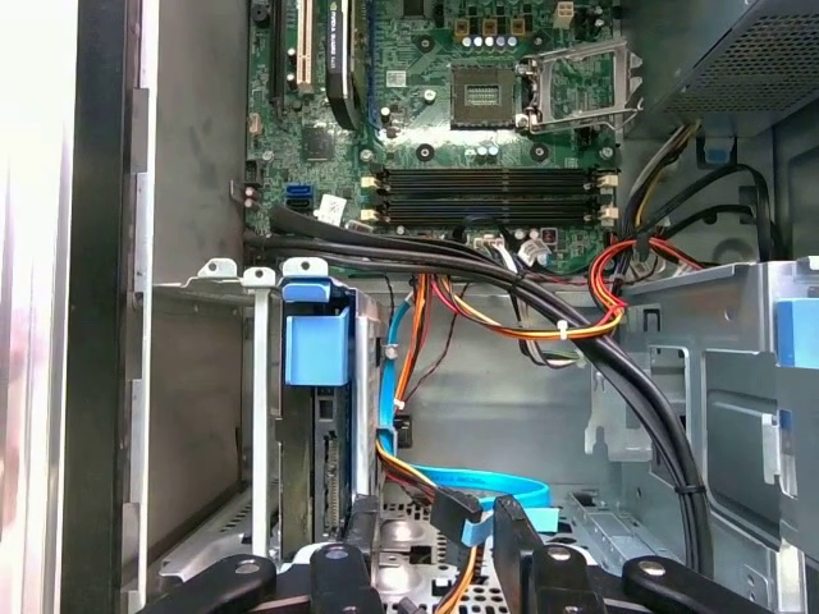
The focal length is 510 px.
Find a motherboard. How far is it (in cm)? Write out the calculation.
Location: (428, 118)
Edge pixels: (249, 124), (616, 137)
Size in pixels = sqrt((616 - 249)^2 + (137 - 124)^2) = 367 px
Real size ≈ 24.2 cm
Distance = focal length * real size / size in pixels = 510 * 24.2 / 367 = 33.6 cm
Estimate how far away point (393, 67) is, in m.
0.34
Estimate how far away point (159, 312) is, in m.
0.24
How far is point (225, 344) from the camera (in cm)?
31.7
